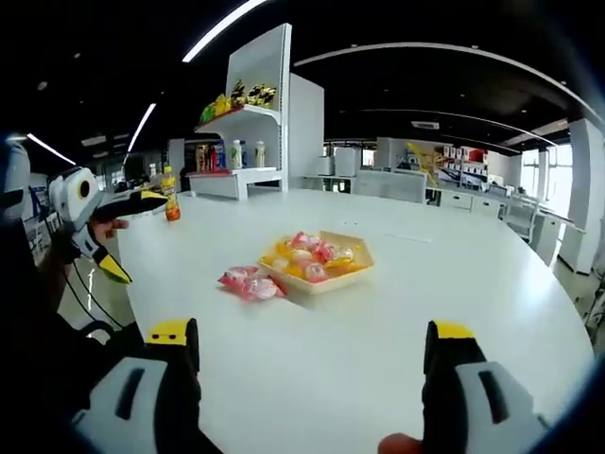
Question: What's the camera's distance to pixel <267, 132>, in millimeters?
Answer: I'd estimate 1174mm.

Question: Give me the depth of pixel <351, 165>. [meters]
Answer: It's roughly 2.492m from the lens.

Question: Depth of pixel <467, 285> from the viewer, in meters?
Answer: Estimated at 0.274m.

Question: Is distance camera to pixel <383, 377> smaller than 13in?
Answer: yes

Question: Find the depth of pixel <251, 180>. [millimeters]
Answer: 1050mm.

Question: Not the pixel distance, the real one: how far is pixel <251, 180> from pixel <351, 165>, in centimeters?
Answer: Close to 176.5cm.

